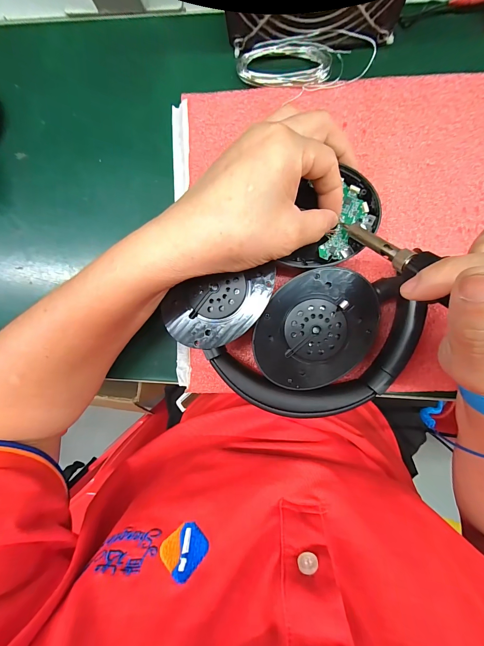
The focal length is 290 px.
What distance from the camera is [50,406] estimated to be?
199 millimetres

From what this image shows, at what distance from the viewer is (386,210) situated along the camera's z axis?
0.220 metres

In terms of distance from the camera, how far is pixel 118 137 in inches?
9.82

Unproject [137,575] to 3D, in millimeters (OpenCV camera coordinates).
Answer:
(-56, 136, 159)

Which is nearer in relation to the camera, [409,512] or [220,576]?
[220,576]

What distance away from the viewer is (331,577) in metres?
0.158

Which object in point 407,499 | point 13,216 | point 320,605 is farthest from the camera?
point 13,216

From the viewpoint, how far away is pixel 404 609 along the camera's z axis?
0.162 m

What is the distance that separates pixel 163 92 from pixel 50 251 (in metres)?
0.165

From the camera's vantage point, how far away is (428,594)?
0.170 meters

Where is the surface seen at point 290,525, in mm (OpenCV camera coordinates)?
(32, 133, 193)

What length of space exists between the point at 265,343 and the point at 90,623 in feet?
0.549

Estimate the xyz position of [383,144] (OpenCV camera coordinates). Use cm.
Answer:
(10.5, -13.2, 21.9)

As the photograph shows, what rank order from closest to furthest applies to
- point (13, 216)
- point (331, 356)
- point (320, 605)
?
point (320, 605) < point (331, 356) < point (13, 216)

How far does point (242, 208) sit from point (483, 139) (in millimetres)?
199

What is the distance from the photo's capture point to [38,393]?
18.9 cm

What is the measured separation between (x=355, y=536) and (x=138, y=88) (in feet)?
1.235

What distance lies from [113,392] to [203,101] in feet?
2.347

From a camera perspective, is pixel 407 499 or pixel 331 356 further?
pixel 407 499

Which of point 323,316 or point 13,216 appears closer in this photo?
point 323,316

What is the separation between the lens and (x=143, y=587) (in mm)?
154

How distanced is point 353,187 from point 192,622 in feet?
0.871

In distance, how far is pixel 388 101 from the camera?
0.217 m
